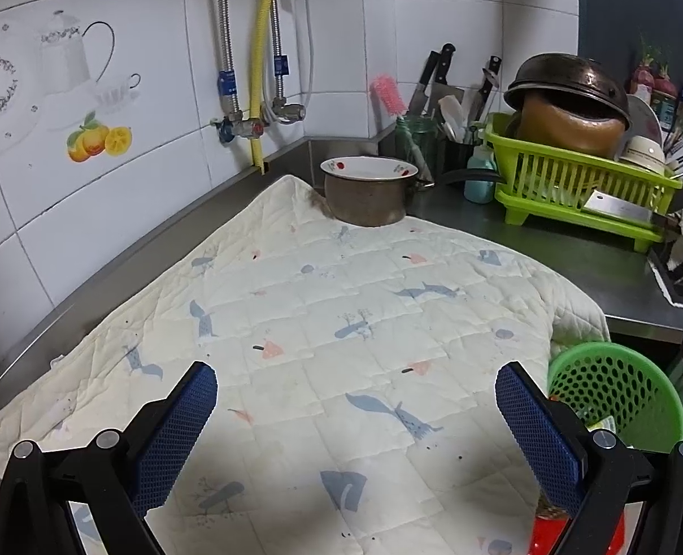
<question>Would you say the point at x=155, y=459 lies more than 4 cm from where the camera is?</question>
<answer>yes</answer>
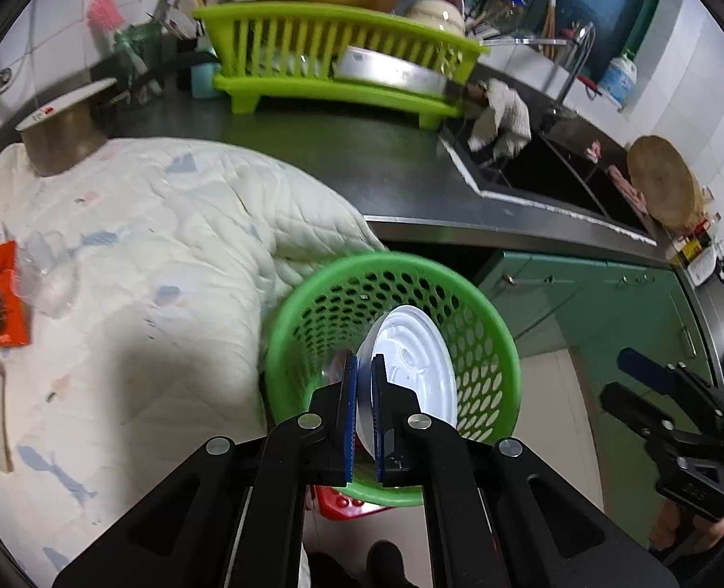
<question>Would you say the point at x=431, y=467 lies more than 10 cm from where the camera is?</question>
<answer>no</answer>
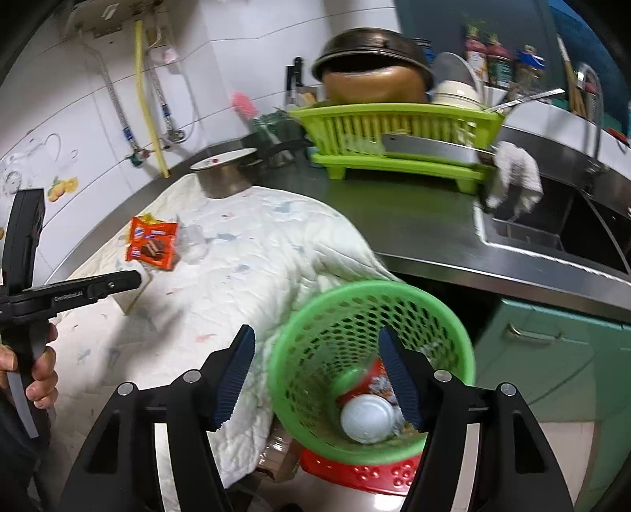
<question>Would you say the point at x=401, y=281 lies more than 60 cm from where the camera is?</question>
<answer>no</answer>
